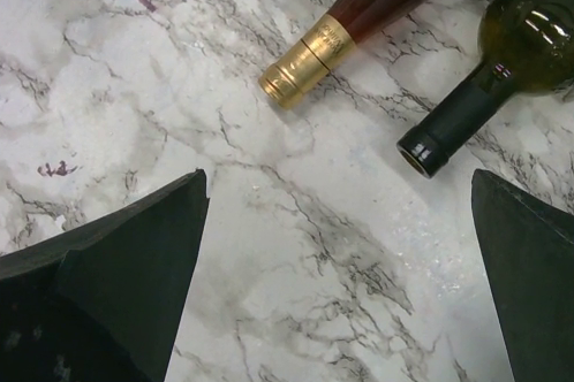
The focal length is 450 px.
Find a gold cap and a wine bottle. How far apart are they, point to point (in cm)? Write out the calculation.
Gold cap: pixel (324, 46), depth ≈ 28.1 cm
Wine bottle: pixel (557, 17), depth ≈ 25.8 cm
Difference in the image plane ≈ 13.6 cm
Depth difference = 28.1 - 25.8 = 2.3 cm
Straight-line distance = √(difference in the image plane² + depth difference²) = √(13.6² + 2.3²) = 13.8 cm
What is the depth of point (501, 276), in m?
0.119
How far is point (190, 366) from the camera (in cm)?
27.8
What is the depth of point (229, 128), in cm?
30.8
